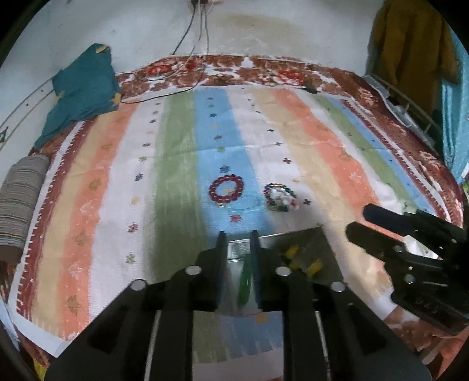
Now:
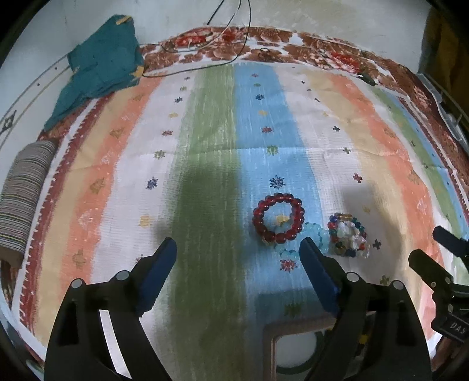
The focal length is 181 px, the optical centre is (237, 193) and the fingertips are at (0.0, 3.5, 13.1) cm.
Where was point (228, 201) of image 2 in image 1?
[191, 183]
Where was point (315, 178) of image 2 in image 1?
[252, 164]
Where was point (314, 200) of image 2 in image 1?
[251, 177]
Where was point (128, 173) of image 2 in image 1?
[120, 173]
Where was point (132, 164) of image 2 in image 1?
[122, 167]
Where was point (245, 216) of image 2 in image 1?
[203, 190]
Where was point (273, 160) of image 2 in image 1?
[221, 155]
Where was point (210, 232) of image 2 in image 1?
[180, 202]
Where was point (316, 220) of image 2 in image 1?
[254, 189]
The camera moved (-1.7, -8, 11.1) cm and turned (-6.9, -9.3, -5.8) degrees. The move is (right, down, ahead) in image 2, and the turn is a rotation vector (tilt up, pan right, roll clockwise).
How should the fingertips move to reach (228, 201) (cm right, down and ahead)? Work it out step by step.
In image 1: (191, 183)
Lens distortion: small
Corrected for the turn = (191, 183) rotated by (6.9, 9.3, 5.8) degrees = (223, 158)
Shift in y = 158 - 201 = -43 px
Pixels from centre = 158 - 193 = -35 px
Depth = (focal length * move down - pixels from centre * move ahead) / shift = (181 * (-8) - (-35) * 11.1) / (-43) = (-1448 - (-388.5)) / (-43) = -1059.5 / (-43) = 24.6 cm
Right of the camera = (x - centre x) * depth / focal length = (228 - 237) * 24.6 / 181 = -1.2 cm
Down from the camera = (y - centre y) * depth / focal length = (201 - 193) * 24.6 / 181 = 1.1 cm
Offset = (right, down, depth) - fingertips = (-1.2, 1.1, 24.6) - (0.0, 3.5, 13.1) = (-1.2, -2.4, 11.5) cm
Between the fingers? no
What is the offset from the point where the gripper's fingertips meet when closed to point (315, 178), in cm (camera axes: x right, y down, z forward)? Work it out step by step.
In image 1: (252, 164)
Lens distortion: small
Corrected for the turn = (252, 164) rotated by (6.9, 9.3, 5.8) degrees = (287, 143)
Shift in y = 143 - 178 = -35 px
Pixels from centre = 143 - 193 = -50 px
Depth = (focal length * move down - pixels from centre * move ahead) / shift = (181 * (-8) - (-50) * 11.1) / (-35) = (-1448 - (-555)) / (-35) = -893 / (-35) = 25.5 cm
Right of the camera: about 11.9 cm
Down from the camera: about -2.3 cm
Offset = (right, down, depth) - fingertips = (11.9, -2.3, 25.5) - (0.0, 3.5, 13.1) = (11.9, -5.8, 12.4) cm
Between the fingers? no
